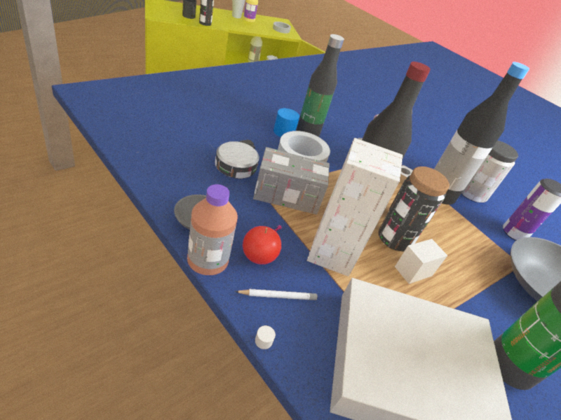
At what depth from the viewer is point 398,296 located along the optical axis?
0.60 metres

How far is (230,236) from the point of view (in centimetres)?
57.1

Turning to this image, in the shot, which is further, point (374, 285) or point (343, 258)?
point (343, 258)

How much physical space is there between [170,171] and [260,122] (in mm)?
298

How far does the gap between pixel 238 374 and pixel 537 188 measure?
1140mm

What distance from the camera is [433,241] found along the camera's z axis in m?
0.69

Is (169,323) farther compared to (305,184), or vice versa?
(169,323)

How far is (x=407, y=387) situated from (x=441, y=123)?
35.60 inches

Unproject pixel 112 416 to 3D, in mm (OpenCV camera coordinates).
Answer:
(-533, 656, 1275)

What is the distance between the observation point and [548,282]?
0.76m

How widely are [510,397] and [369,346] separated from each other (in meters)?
0.23

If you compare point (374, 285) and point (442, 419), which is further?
point (374, 285)

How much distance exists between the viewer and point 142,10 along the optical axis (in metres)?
3.84

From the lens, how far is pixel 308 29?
177.13 inches

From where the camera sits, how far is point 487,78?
62.89 inches

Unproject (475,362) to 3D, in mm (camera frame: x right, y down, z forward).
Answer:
(262, 206, 539)

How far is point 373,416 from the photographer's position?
18.88 inches

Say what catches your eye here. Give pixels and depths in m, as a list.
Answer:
- bottle (320, 89): 0.882 m
- can (236, 159): 0.778 m
